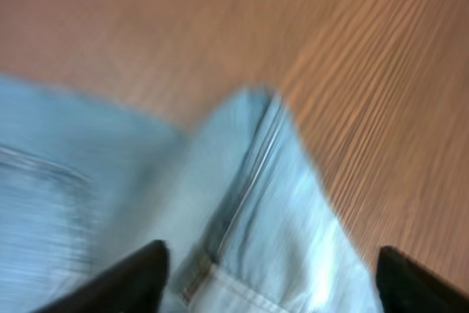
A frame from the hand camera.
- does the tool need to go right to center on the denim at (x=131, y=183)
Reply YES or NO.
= NO.
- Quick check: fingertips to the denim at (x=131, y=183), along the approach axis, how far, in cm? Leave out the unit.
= 9.7
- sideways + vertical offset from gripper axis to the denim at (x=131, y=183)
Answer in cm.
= left by 9.9, down by 3.2
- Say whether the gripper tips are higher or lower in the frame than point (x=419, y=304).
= Higher.
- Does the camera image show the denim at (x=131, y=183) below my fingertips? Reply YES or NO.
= NO.
